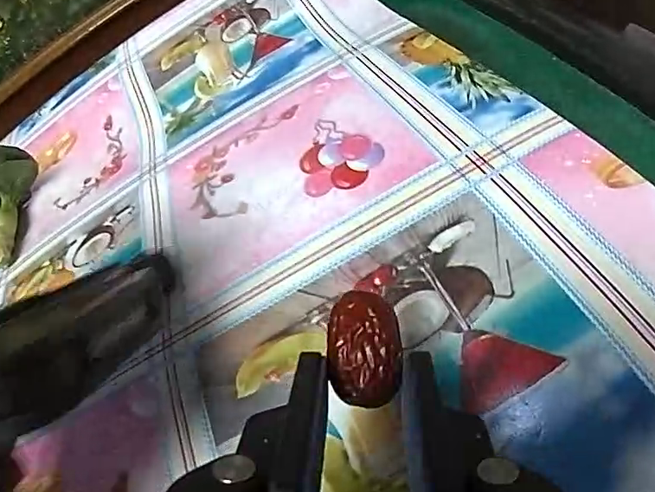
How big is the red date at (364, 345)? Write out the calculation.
Actual size ~ 2.7 cm
Edge pixels: (364, 291), (364, 407)
Size in the image = 407 - 291 = 116 px
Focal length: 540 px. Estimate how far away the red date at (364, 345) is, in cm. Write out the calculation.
Depth = focal length * actual size / size in the image = 540 * 2.7 / 116 = 12.6 cm
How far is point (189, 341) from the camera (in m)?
0.193
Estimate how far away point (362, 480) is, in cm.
13.4
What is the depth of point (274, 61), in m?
0.336
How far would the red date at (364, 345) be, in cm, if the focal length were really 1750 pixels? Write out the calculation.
Depth = focal length * actual size / size in the image = 1750 * 2.7 / 116 = 40.7 cm
